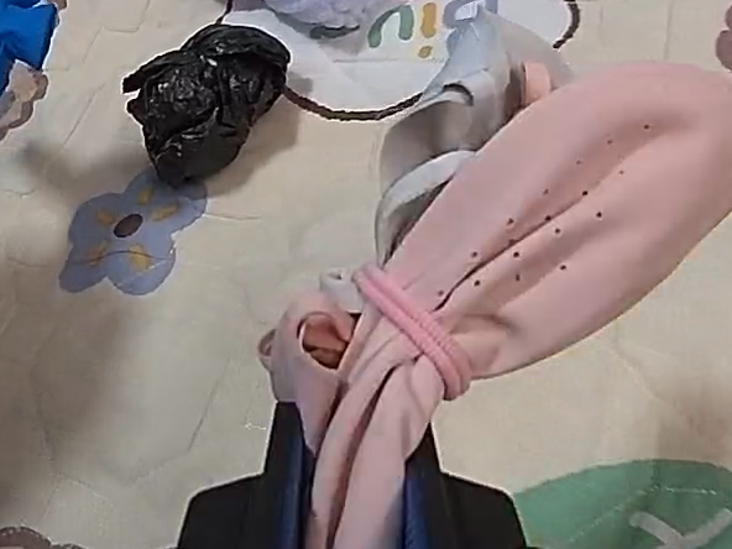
Question: How much is the width of the crumpled black bag (mm)? Roughly is fine.
Answer: 54 mm

Question: Sanity check: how long is the crumpled black bag really (mm)? Roughly is fine.
Answer: 78 mm

